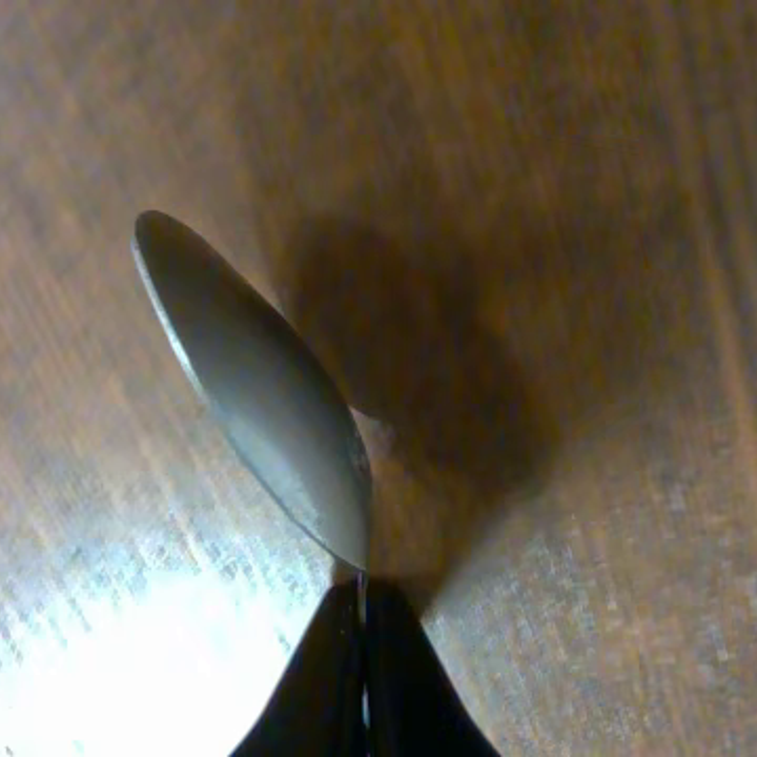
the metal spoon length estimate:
4.4 cm
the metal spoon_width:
1.3 cm
